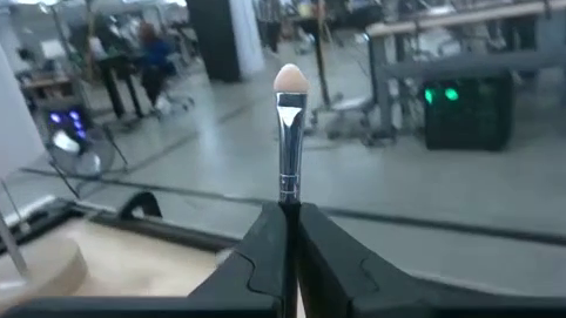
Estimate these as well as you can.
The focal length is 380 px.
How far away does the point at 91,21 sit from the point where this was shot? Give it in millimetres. Somewhere near 4569 mm.
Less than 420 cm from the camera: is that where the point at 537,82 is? yes
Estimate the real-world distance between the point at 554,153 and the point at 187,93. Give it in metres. 4.434 m or so.
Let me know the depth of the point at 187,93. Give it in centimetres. Looks like 549.6 cm.
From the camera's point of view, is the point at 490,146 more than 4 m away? no
